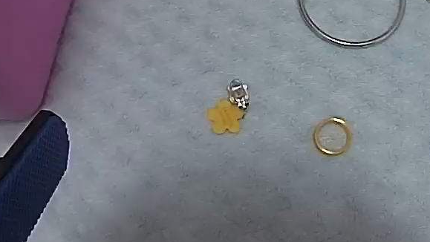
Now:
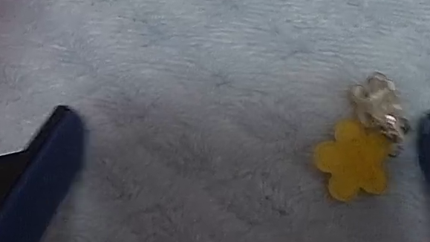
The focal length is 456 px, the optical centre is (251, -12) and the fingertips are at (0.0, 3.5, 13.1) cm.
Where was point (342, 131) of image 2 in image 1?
[221, 104]
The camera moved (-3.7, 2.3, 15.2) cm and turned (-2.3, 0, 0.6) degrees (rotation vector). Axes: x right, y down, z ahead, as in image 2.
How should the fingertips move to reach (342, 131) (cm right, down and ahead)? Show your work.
Same point in image 1: (221, 104)
Lens distortion: small
Corrected for the turn = (221, 104) rotated by (2.3, 0, -0.6) degrees = (222, 85)
Shift in x = 222 − 342 = -120 px
Pixels from centre = 222 − 251 = -29 px
Depth = (focal length × move right − pixels from centre × move ahead) ÷ shift = (456 × (-3.7) − (-29) × 15.2) ÷ (-120) = (-1687.2 − (-440.8)) ÷ (-120) = -1246.4 ÷ (-120) = 10.4 cm
Right of the camera ≈ 2.2 cm
Down from the camera ≈ 3.4 cm
Offset = (right, down, depth) − fingertips = (2.2, 3.4, 10.4) − (0.0, 3.5, 13.1) = (2.2, -0.1, -2.7) cm
Between the fingers? maybe
